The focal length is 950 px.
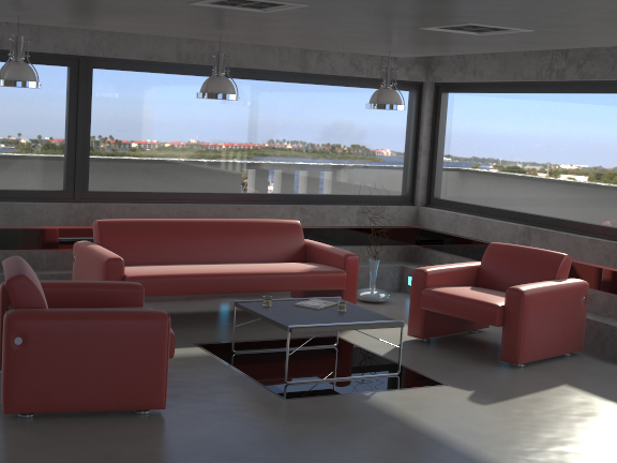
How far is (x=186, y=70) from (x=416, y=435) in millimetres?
5323

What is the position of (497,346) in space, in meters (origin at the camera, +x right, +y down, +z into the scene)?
(1.69, 1.04, 8.76)

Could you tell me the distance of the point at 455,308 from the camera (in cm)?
826

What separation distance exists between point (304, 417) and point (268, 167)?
4.87 meters

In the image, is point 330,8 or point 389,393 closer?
point 330,8

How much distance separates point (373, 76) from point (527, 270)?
3.39 meters

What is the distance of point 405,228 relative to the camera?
1160 cm

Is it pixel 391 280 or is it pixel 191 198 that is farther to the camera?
pixel 391 280

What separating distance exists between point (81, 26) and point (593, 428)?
17.0ft

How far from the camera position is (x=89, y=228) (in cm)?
963

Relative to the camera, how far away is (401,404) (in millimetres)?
6746

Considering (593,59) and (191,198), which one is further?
(191,198)

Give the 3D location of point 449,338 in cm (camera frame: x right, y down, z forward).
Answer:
(130, 99, 897)

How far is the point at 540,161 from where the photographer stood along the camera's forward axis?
1012 centimetres

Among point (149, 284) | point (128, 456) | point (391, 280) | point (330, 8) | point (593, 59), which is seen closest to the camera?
point (128, 456)

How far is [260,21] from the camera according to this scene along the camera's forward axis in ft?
22.9

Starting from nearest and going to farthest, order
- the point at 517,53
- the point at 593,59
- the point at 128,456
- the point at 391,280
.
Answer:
the point at 128,456
the point at 593,59
the point at 517,53
the point at 391,280

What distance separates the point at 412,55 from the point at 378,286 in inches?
112

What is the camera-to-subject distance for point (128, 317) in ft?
19.4

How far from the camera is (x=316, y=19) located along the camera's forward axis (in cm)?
665

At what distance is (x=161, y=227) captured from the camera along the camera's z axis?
30.1 feet

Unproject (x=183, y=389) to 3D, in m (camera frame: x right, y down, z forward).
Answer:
(-0.88, 1.12, 6.69)

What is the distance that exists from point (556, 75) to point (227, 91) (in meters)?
3.45
